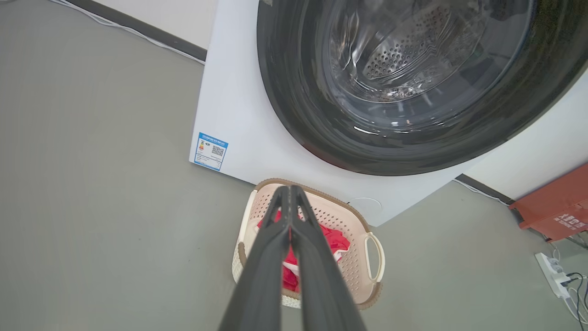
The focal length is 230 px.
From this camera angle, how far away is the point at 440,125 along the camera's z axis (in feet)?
1.378

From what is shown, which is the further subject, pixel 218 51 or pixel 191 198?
pixel 191 198

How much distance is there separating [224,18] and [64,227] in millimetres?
491

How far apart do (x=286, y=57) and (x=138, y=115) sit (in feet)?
1.679

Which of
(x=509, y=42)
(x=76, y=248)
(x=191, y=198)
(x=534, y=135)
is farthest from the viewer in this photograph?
(x=534, y=135)

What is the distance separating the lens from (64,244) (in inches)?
15.65

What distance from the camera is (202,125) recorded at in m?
0.501

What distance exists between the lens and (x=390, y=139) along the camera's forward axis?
455 millimetres

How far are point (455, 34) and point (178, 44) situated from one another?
3.029ft

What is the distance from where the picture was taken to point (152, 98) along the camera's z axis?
2.255 ft

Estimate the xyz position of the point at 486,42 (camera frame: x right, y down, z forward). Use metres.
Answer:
(0.311, -0.184, 0.345)

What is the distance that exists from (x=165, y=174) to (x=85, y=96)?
1.070 feet

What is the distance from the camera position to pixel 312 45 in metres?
0.357

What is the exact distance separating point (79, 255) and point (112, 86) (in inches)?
19.23

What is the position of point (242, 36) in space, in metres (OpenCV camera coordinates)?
(-0.080, -0.195, 0.359)

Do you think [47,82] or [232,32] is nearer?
[232,32]

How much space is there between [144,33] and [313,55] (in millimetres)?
846

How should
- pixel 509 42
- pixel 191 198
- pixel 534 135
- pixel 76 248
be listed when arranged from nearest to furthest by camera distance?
pixel 509 42
pixel 76 248
pixel 191 198
pixel 534 135

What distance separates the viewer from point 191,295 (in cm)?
43.3

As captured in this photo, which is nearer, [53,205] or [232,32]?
[232,32]

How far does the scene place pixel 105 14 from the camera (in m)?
0.824

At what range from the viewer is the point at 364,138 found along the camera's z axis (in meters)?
0.459

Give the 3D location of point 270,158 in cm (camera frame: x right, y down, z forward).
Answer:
(-5.4, 0.3, 55.2)
